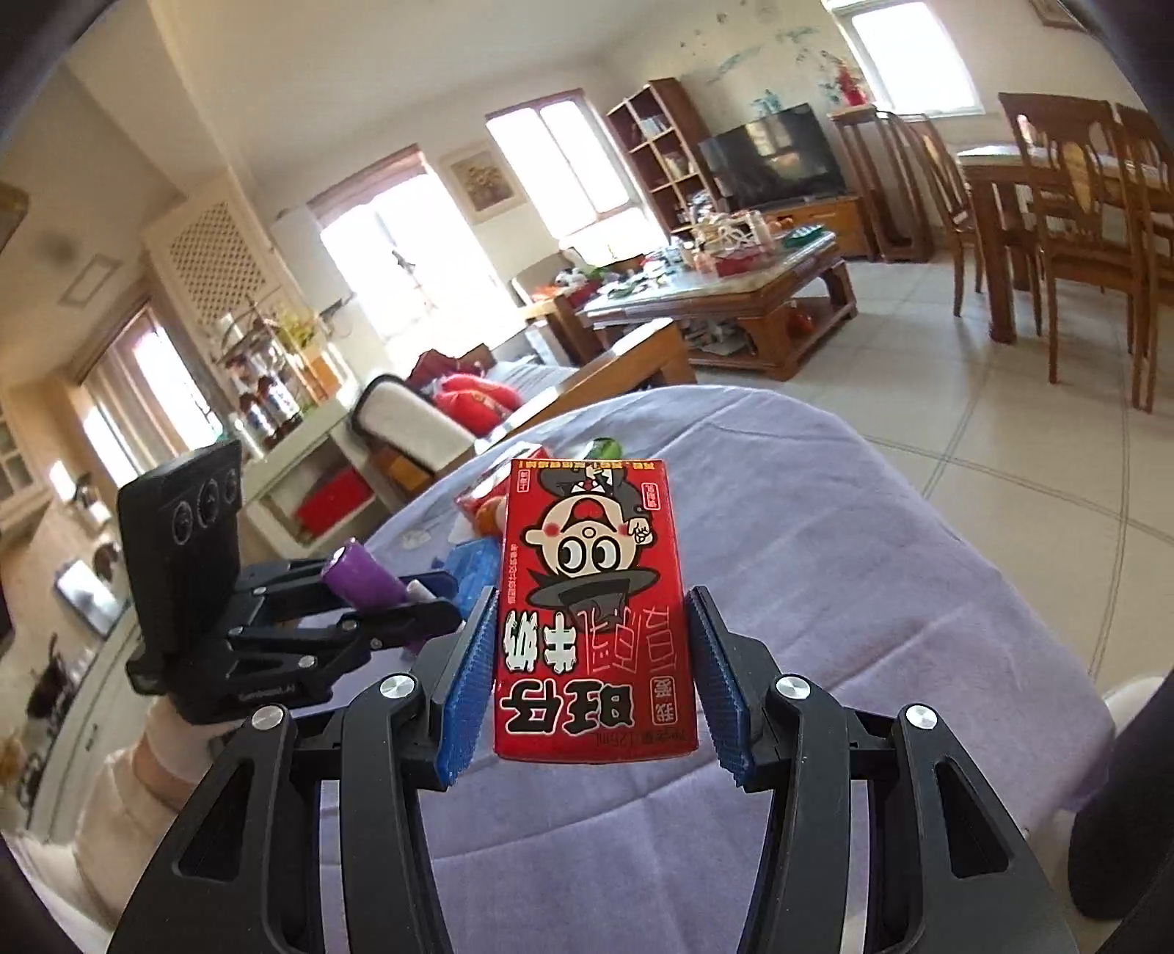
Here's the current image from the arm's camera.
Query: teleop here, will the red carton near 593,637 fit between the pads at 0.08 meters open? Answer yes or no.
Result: Yes.
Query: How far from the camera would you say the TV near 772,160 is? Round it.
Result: 2.5 meters.
